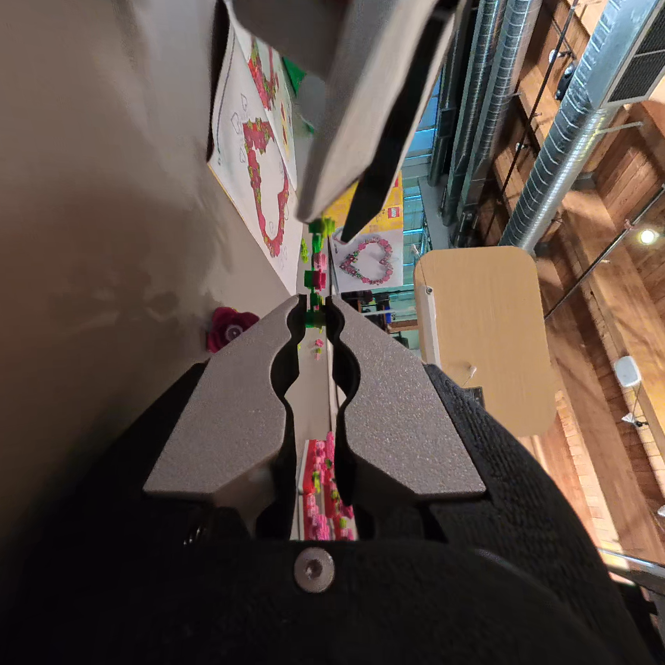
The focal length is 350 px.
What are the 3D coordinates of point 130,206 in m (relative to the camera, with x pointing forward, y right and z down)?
(0.101, -0.061, -0.038)

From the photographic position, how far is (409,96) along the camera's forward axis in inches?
5.89

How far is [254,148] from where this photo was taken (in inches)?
8.79

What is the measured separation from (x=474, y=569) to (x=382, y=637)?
16 mm

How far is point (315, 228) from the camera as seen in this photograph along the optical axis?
14.4 centimetres

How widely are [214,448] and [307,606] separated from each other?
0.035 metres

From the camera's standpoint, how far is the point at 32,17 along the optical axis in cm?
7.4

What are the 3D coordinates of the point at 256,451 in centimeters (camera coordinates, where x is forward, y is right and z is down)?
(7.1, -1.6, 2.5)

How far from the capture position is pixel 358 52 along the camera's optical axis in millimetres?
91

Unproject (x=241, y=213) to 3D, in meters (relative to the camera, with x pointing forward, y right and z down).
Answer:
(0.196, -0.053, -0.068)

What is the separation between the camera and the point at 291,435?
75 mm

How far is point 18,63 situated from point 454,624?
127 mm

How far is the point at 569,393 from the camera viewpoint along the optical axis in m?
4.351

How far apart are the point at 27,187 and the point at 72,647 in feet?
0.266

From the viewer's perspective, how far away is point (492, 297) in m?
0.638

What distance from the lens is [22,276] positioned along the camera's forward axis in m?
0.067

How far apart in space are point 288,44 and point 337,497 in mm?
349
